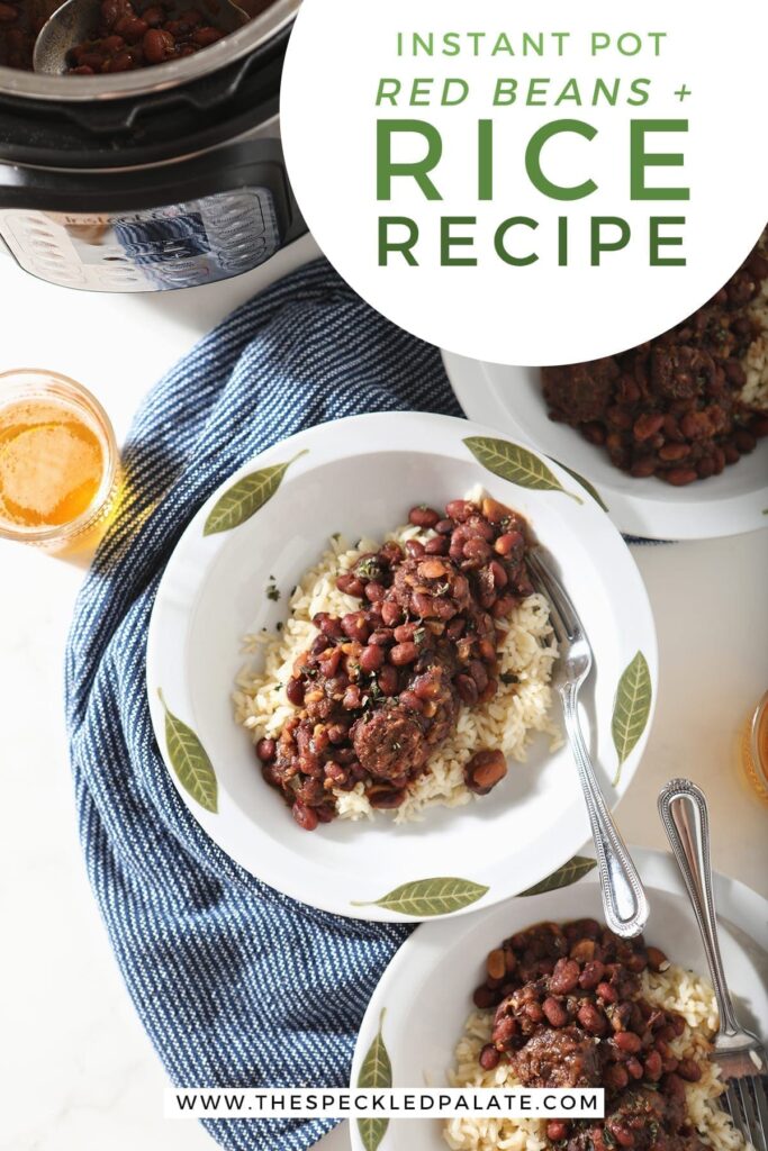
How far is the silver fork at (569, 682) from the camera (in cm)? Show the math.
Edges: (549, 561), (631, 937)
Actual size ≈ 20.6 cm
Size in the image = √((631 - 549)² + (937 - 561)²) = 385 px
Focal length ≈ 1810 px
Distance from the camera = focal length · actual size / size in the image = 1810 · 20.6 / 385 = 96.8 cm
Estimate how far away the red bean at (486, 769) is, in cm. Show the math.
Edges: (484, 749), (484, 795)
Actual size ≈ 2.5 cm
Size in the image = 795 - 749 = 46 px
Distance from the camera = focal length · actual size / size in the image = 1810 · 2.5 / 46 = 98.4 cm
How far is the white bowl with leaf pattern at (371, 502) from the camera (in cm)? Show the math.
Edges: (146, 665), (657, 665)
Actual size ≈ 27.7 cm
Size in the image = 657 - 146 = 511 px
Distance from the camera = focal length · actual size / size in the image = 1810 · 27.7 / 511 = 98.1 cm
